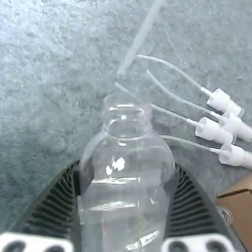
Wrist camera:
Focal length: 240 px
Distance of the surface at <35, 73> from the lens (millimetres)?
245

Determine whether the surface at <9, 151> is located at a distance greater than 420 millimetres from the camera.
nope

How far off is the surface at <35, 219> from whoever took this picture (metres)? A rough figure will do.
0.09

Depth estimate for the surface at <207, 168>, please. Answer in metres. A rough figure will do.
0.25

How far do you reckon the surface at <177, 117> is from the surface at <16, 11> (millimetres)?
214

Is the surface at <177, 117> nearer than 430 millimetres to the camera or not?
yep

